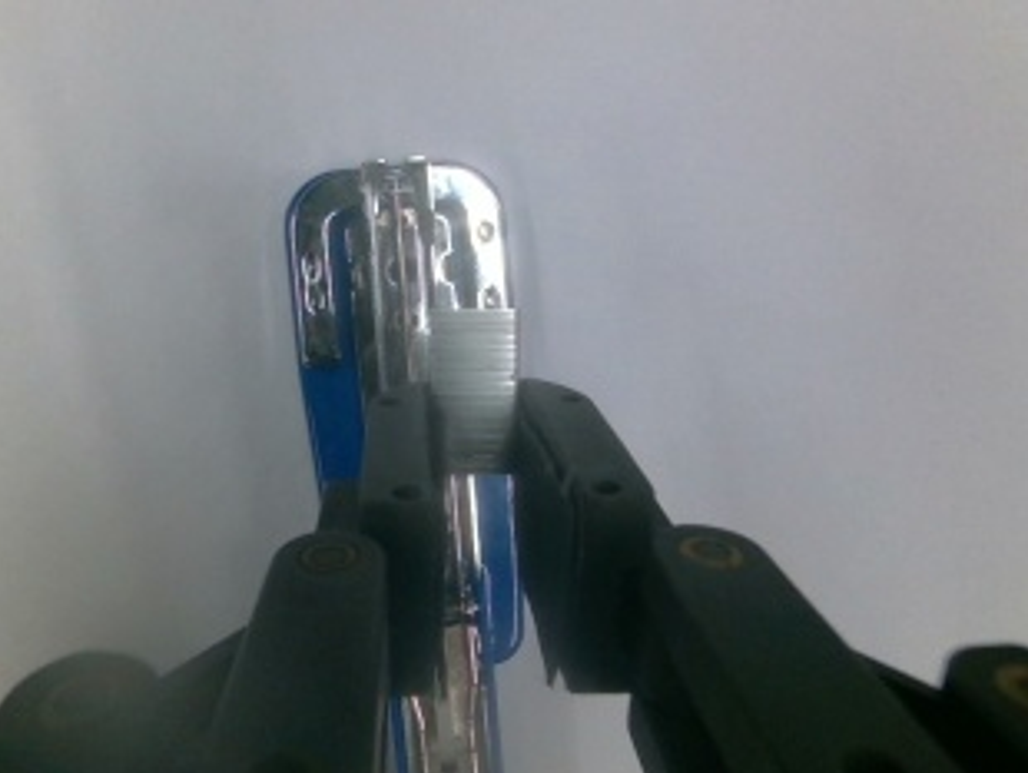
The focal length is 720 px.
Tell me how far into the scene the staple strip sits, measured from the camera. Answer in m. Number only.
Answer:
0.105
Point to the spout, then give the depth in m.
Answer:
not in frame
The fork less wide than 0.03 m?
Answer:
not in frame
